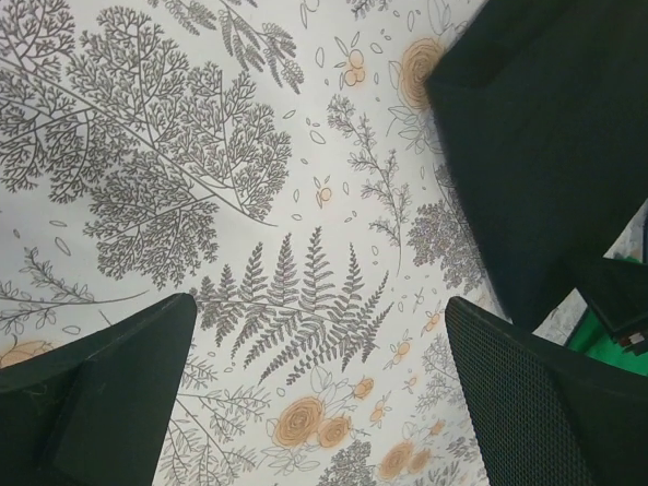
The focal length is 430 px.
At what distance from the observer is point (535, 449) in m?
0.09

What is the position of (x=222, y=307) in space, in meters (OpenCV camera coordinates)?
(-0.053, 0.034, 0.224)

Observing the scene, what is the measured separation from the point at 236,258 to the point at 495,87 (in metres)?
0.20

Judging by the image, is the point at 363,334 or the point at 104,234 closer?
the point at 104,234

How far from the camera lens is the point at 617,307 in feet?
1.16

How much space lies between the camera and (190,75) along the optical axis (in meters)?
0.18

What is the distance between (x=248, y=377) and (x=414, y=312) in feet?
0.45

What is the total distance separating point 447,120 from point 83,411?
0.803 ft

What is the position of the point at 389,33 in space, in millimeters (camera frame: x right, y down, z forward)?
(35, -111, 229)

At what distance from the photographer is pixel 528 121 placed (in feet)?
1.01

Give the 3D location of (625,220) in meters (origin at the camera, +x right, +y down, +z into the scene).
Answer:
(0.312, -0.024, 0.442)

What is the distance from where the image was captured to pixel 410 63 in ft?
0.80

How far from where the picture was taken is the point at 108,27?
157 mm

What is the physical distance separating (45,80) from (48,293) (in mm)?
83

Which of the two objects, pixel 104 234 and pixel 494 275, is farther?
pixel 494 275

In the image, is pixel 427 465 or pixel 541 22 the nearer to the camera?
pixel 541 22

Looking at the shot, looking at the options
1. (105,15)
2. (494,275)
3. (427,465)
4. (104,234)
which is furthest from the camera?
(427,465)

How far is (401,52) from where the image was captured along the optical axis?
0.24 meters

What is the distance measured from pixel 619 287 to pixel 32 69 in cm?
41.9

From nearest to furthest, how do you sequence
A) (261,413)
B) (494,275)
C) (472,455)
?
(261,413), (494,275), (472,455)

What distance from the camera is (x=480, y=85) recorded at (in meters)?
0.27

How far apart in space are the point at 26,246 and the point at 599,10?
388 mm

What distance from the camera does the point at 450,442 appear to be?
0.44 metres
